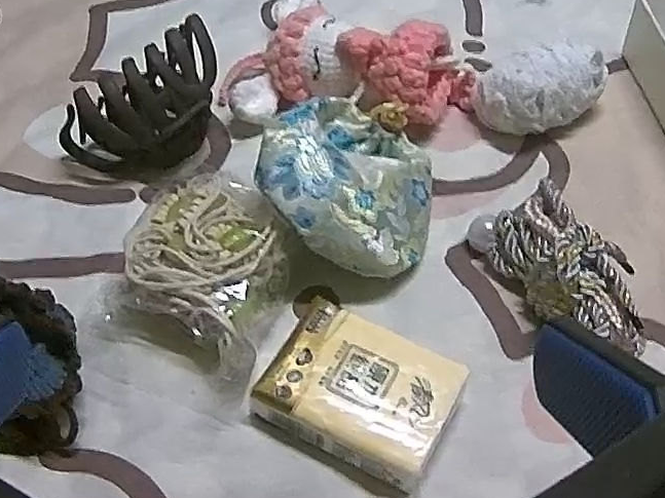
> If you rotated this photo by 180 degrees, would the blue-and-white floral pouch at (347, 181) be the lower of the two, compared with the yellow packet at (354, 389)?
Yes
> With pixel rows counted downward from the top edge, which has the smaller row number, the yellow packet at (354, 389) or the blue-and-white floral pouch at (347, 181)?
The blue-and-white floral pouch
